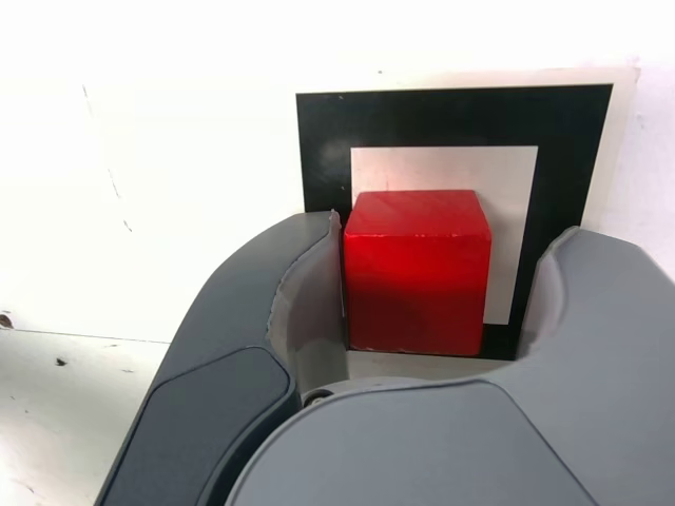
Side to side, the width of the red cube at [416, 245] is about 4 cm.
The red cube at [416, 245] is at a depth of 11 cm.
